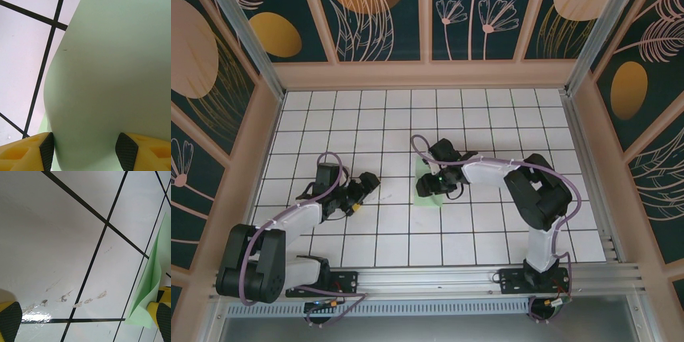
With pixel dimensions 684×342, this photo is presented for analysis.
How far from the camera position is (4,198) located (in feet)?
0.26

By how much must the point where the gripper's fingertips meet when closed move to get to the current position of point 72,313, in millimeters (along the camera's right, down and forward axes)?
(-14, 19, 39)

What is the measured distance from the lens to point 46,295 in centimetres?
10.9

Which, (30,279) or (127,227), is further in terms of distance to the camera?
(127,227)

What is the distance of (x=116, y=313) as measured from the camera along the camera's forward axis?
7.35 inches

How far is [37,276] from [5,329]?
3.6 centimetres

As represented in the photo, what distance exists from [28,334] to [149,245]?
0.19 meters

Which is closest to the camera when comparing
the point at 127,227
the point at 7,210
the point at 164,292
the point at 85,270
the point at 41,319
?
the point at 7,210

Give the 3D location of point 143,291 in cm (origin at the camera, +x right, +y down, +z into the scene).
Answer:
(9.5, 5.7, 23.0)

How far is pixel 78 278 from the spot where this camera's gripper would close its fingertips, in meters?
0.04

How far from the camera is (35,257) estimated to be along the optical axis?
0.319 feet

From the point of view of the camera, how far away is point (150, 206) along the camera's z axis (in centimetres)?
18.9

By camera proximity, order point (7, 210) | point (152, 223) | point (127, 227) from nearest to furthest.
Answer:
point (7, 210) → point (127, 227) → point (152, 223)

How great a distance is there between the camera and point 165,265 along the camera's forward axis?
27.7 cm

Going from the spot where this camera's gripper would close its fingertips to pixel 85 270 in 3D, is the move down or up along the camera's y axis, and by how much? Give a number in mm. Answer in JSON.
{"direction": "up", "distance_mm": 22}

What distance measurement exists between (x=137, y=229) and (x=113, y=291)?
3.30 inches

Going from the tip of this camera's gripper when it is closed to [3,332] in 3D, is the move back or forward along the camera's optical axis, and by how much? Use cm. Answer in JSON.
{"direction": "back", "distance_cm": 1.7}

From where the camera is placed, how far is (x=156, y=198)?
0.648 feet

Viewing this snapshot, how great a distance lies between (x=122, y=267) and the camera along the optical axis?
0.17 metres

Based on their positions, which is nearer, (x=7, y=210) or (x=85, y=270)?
(x=7, y=210)

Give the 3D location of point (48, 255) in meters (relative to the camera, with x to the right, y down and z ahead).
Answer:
(-0.027, -0.001, 0.104)

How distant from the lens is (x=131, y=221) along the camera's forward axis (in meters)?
0.17

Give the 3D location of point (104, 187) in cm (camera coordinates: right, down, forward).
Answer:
(1.7, -6.2, 12.7)

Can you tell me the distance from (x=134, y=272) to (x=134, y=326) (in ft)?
0.34

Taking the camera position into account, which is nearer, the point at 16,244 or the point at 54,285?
the point at 16,244

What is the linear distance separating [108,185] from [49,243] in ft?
0.26

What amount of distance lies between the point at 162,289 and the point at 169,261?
7.4cm
